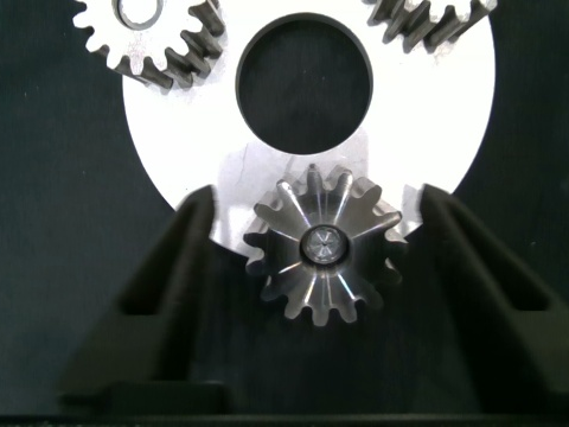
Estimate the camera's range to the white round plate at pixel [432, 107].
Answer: Around 13.8 centimeters.
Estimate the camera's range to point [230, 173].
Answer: Around 14.4 centimeters.
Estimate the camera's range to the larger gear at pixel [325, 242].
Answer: Around 11.3 centimeters.
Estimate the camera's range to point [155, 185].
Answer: Around 14.8 centimeters.
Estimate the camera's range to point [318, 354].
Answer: Around 16.1 centimeters.
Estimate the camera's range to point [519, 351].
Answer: Around 7.2 centimeters.
